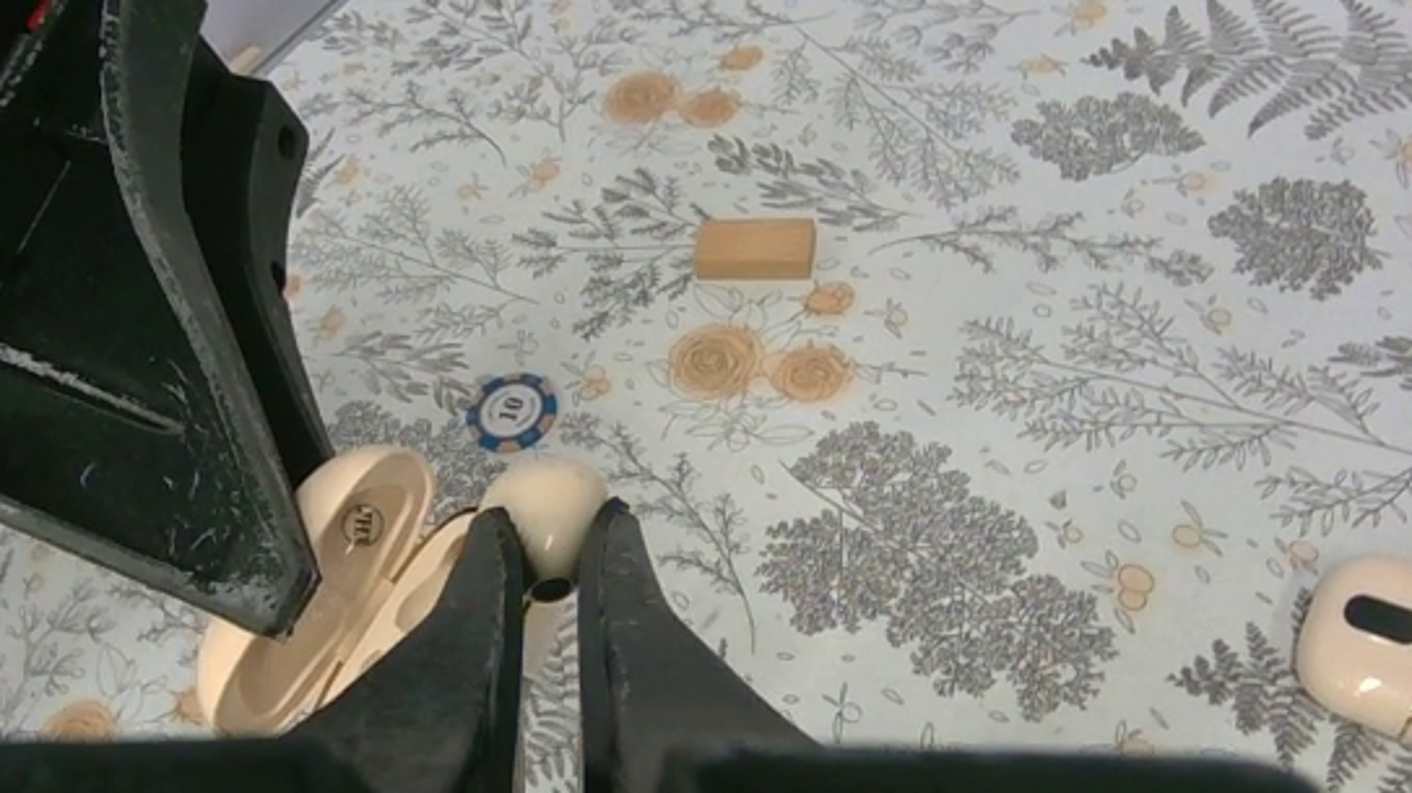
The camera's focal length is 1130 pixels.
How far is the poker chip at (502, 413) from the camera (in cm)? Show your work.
Actual span ≈ 4.1 cm
Edge pixels: (466, 413), (557, 413)
Apparent span = 557 − 466 = 91 px
Distance = focal length × actual span / apparent span = 1130 × 4.1 / 91 = 50.9 cm
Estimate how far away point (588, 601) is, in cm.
10.8
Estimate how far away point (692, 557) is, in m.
0.421
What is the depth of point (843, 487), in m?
0.421
